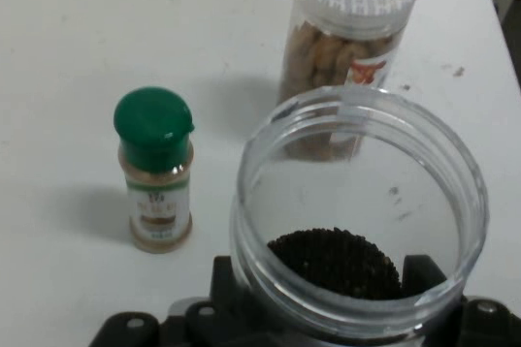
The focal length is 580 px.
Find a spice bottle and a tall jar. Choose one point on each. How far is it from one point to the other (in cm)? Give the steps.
Spice bottle: at (153, 123), depth ≈ 27.0 cm
Tall jar: at (345, 31), depth ≈ 30.6 cm
Difference across the image ≈ 10.9 cm
Depth difference = 30.6 - 27.0 = 3.6 cm
Distance = √(difference across the image² + depth difference²) = √(10.9² + 3.6²) = 11.5 cm
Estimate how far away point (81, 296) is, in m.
0.332
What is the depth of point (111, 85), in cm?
41.9
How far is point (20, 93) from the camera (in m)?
0.411
